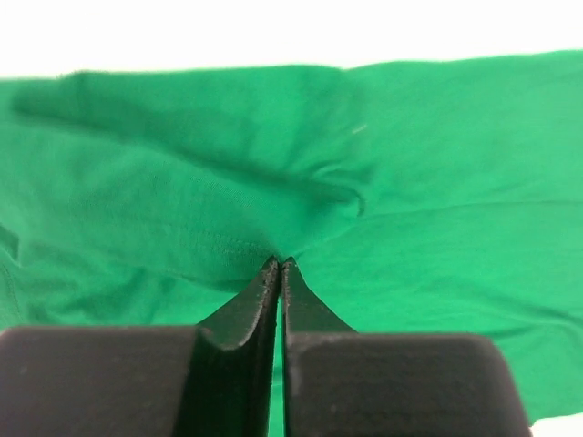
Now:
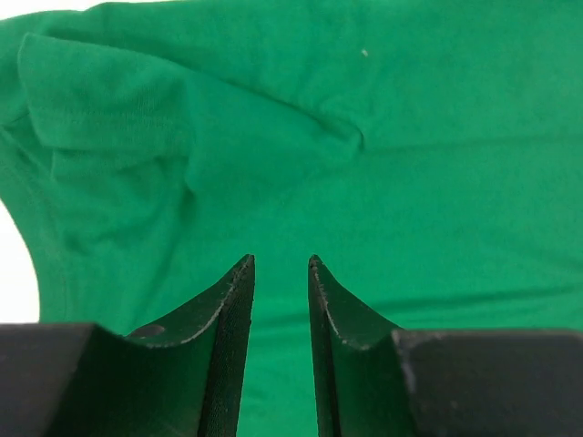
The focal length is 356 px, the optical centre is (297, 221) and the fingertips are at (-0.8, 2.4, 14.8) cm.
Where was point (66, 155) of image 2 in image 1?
[30, 240]
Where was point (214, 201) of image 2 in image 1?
[198, 273]
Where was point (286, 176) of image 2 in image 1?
[278, 245]
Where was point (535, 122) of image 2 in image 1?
[508, 189]
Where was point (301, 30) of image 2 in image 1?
[296, 104]
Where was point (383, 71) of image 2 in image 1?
[377, 143]
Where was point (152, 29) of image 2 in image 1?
[134, 105]
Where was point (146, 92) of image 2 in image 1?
[123, 183]
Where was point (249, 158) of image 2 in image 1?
[238, 232]
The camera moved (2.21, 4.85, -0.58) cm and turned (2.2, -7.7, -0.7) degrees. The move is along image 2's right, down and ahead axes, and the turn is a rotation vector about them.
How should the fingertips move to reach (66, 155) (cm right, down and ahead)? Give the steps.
In image 1: (30, 240)
Lens distortion: small
With the camera's turn undone = (30, 240) rotated by (-2.2, 7.7, 0.7) degrees = (97, 249)
Parallax in y = 249 - 155 = 94 px
Pixels from centre = 249 - 221 = 28 px
Depth = (focal length * move down - pixels from centre * move ahead) / parallax = (356 * 4.85 - 28 * (-0.58)) / 94 = (1726.6 - (-16.24)) / 94 = 1742.84 / 94 = 18.5 cm
Right of the camera ~ -12.2 cm
Down from the camera ~ -3.5 cm
Offset = (right, down, depth) - fingertips = (-12.2, -3.5, 18.5) - (-0.8, 2.4, 14.8) = (-11.4, -5.9, 3.7) cm
Between the fingers? no
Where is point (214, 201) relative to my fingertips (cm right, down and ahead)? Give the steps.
In image 1: (198, 273)
Lens distortion: small
With the camera's turn undone = (198, 273) rotated by (-2.2, 7.7, 0.7) degrees = (247, 285)
Parallax in y = 285 - 201 = 84 px
Pixels from centre = 285 - 221 = 64 px
Depth = (focal length * move down - pixels from centre * move ahead) / parallax = (356 * 4.85 - 64 * (-0.58)) / 84 = (1726.6 - (-37.12)) / 84 = 1763.72 / 84 = 21.0 cm
Right of the camera = (x - centre x) * depth / focal length = (214 - 297) * 21.0 / 356 = -4.9 cm
Down from the camera = (y - centre y) * depth / focal length = (201 - 221) * 21.0 / 356 = -1.2 cm
Offset = (right, down, depth) - fingertips = (-4.9, -1.2, 21.0) - (-0.8, 2.4, 14.8) = (-4.1, -3.6, 6.2) cm
Between the fingers? no
